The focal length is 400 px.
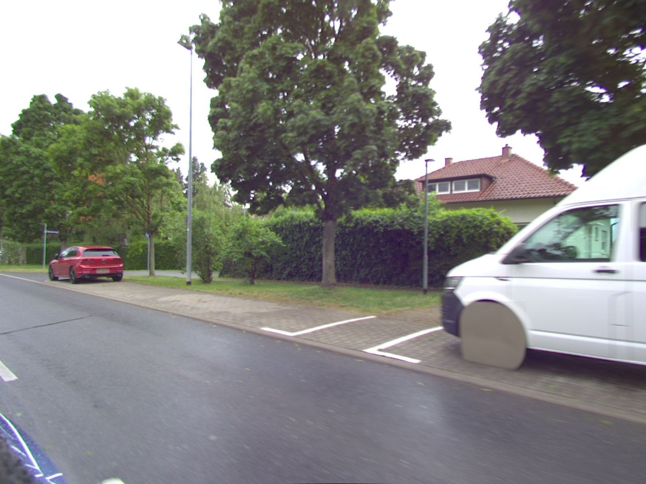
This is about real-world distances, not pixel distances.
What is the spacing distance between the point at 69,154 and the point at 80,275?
666cm

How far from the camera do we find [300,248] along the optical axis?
18.3 m

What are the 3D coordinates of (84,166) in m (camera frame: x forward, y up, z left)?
(18.52, 3.27, 10.64)

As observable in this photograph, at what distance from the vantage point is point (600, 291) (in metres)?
3.85

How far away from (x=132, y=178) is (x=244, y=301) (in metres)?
11.0

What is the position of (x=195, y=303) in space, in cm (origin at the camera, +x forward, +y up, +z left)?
(1013, -147, 314)

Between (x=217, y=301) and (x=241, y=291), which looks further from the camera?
(x=241, y=291)

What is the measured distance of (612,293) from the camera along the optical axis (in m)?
3.78

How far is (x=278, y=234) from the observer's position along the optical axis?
15.9 m

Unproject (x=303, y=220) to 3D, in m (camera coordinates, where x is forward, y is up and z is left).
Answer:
(17.63, 0.89, 0.84)

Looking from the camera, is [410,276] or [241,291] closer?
[241,291]

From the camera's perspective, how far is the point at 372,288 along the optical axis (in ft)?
48.4

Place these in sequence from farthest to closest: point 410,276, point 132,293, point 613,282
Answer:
point 410,276 → point 132,293 → point 613,282

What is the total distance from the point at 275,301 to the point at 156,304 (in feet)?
9.49

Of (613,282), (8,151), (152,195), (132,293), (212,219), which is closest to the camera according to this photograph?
(613,282)

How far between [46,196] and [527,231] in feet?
123

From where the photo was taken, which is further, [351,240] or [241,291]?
[351,240]

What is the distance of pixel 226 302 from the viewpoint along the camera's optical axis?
1025 cm

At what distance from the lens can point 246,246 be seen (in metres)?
15.4

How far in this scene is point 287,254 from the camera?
19233 millimetres

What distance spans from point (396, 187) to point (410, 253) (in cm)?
384

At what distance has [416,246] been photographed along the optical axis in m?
15.3

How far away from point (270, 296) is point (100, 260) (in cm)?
852
